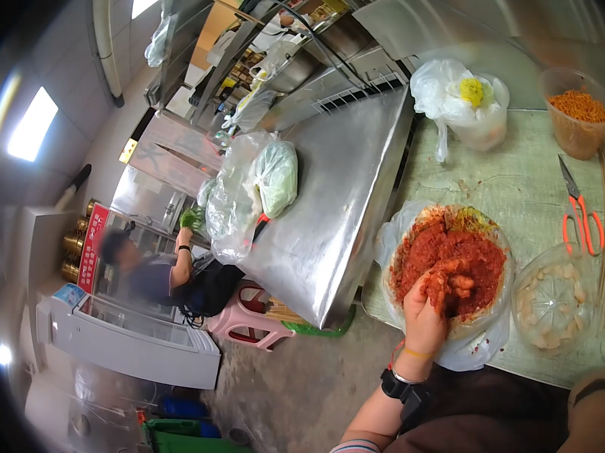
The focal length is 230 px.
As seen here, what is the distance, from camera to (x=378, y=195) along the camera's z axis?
1.444 feet

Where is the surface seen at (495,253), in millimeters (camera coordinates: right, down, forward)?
(283, 36, 254)

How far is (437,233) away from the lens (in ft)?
1.11

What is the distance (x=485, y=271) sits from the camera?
0.26 metres

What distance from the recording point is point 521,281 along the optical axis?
0.763 feet

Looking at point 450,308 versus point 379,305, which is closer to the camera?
point 450,308

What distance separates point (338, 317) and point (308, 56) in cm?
71.8

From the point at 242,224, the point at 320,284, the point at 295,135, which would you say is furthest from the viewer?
the point at 295,135

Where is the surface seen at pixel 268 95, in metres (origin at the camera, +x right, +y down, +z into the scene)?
(-0.141, -0.502, 0.784)

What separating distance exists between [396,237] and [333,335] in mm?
873

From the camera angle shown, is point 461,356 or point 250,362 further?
point 250,362

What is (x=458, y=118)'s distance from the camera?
311 mm

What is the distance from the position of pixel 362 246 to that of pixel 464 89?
14.34 inches

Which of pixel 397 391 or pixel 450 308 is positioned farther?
pixel 450 308

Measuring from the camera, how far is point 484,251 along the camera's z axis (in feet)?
0.89

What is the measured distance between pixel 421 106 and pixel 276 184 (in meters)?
0.41

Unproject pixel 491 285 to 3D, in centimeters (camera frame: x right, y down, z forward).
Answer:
(27.5, 8.4, 25.0)

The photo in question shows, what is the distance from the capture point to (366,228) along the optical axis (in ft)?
1.41

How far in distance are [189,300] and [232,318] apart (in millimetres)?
270

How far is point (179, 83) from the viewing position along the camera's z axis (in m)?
1.28

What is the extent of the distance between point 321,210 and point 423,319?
0.33 m

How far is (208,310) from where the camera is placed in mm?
1125

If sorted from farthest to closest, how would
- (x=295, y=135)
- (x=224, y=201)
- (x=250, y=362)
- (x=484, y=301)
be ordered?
(x=250, y=362) → (x=295, y=135) → (x=224, y=201) → (x=484, y=301)
